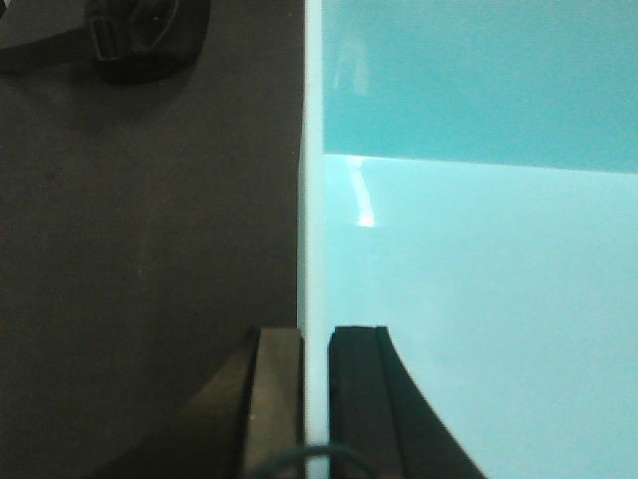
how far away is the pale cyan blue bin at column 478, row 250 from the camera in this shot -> 8.8 in
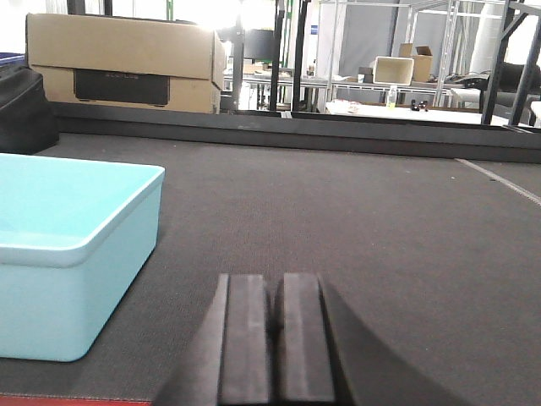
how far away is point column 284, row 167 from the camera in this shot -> 36.4 in
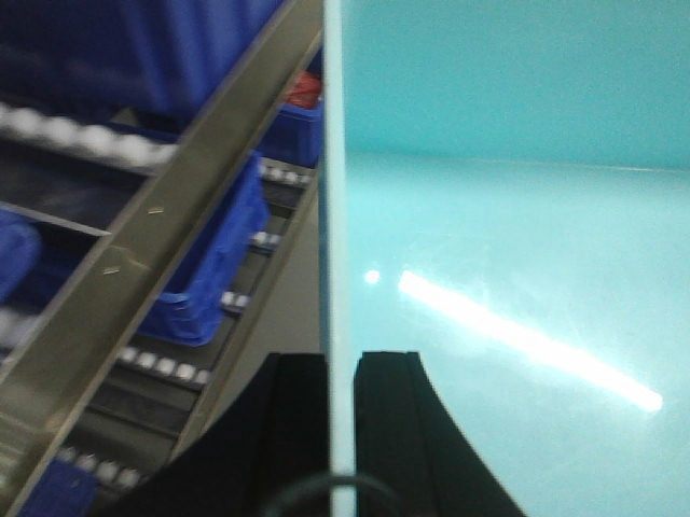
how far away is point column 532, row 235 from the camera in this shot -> 8.7 in
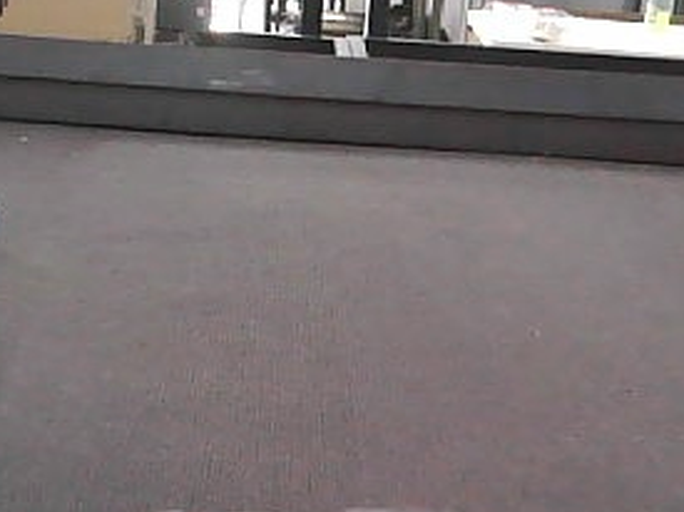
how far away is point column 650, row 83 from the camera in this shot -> 45.4 in
